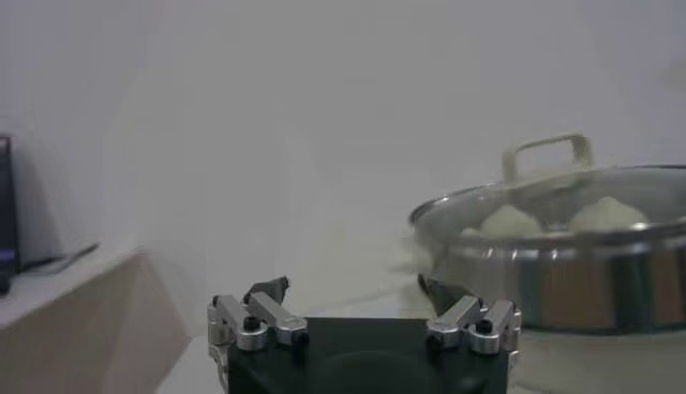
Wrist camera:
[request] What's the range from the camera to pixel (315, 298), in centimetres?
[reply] approx. 71.4 centimetres
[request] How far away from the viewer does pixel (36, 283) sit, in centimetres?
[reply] approx. 51.0 centimetres
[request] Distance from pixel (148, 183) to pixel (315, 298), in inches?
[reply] approx. 15.6 inches
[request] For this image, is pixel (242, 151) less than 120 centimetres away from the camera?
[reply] yes
